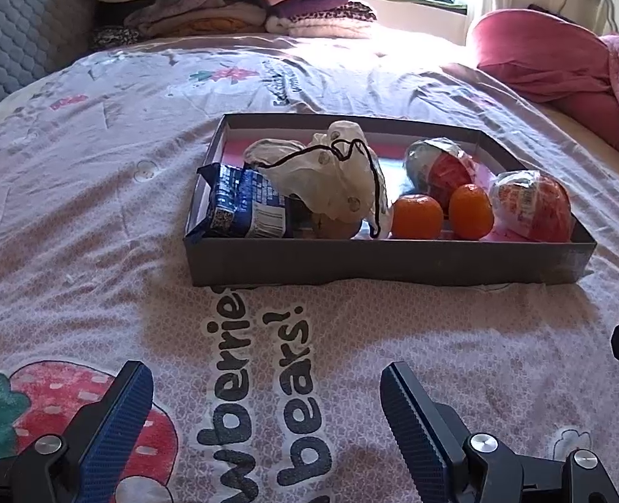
So how far is the cream drawstring pouch at pixel (326,181) from the pink printed sheet at pixel (32,245), in millimeters?
213 mm
So how far is the blue snack packet at pixel (243,206) from the spot at (196,274), in millimeters?
49 mm
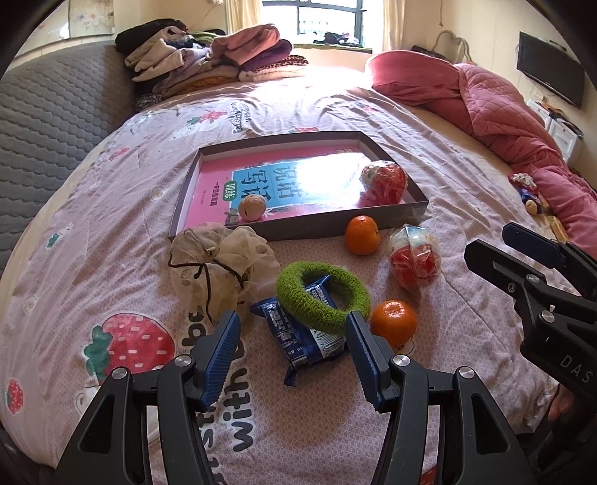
So how far is the beige pouch at pixel (220,261) from the shallow grey box at pixel (410,211), in millimeters?
213 mm
So how far is the blue snack packet at pixel (299,336) from the spot at (260,366), in millimeters?
42 mm
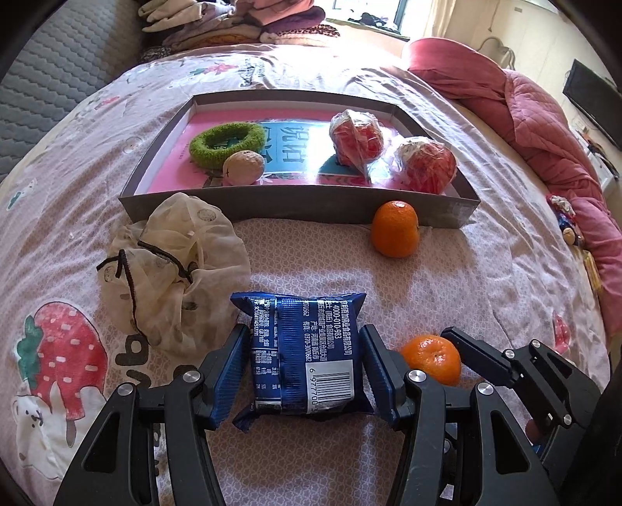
So how far is the beige ball at pixel (243,167) from the spot at (357,350), in millimeters?
145 mm
So how far is the spot at (255,232) from the grey tray at pixel (296,202), in millimeters?
34 mm
